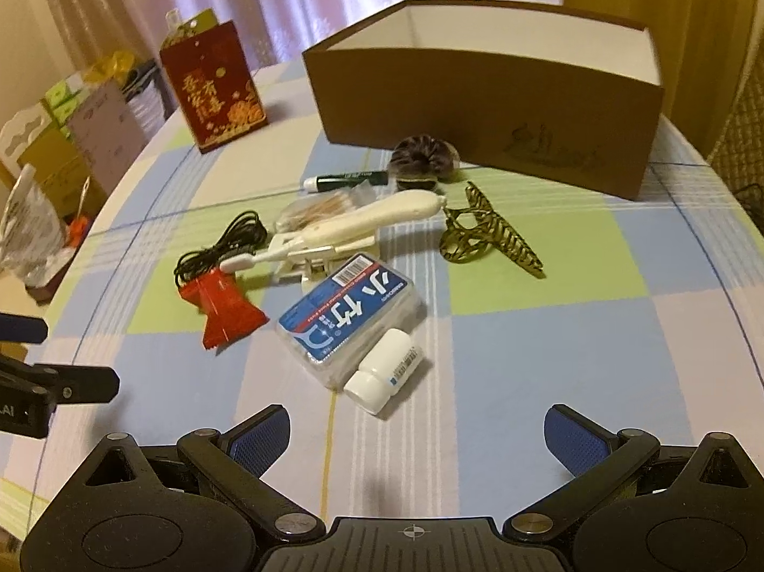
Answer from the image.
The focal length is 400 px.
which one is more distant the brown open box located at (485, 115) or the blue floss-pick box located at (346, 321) The brown open box
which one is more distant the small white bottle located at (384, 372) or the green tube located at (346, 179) The green tube
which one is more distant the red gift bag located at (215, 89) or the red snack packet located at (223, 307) The red gift bag
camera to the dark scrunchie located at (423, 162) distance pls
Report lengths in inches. 13.8 in
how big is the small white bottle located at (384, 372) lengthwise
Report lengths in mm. 50 mm
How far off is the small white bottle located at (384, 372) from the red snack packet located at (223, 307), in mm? 139 mm
